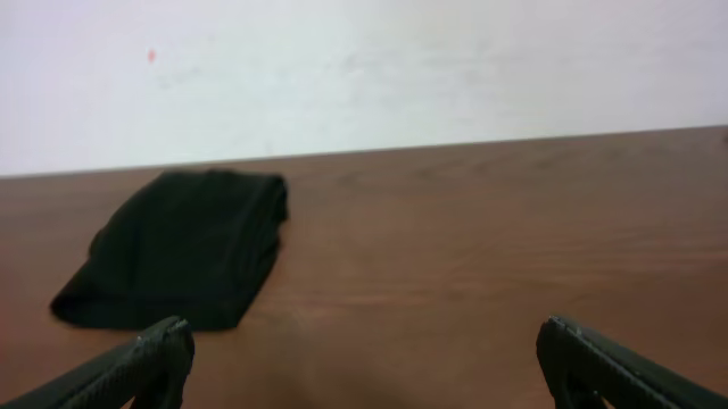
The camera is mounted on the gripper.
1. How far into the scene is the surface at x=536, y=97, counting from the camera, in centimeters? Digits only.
62.1
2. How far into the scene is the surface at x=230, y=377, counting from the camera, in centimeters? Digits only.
27.6
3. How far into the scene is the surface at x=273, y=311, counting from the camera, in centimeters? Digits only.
33.1
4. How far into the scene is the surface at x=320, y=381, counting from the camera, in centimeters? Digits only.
27.2
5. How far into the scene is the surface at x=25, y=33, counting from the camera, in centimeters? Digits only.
47.4
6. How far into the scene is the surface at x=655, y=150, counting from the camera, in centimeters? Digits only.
61.9
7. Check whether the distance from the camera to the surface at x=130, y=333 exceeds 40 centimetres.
no
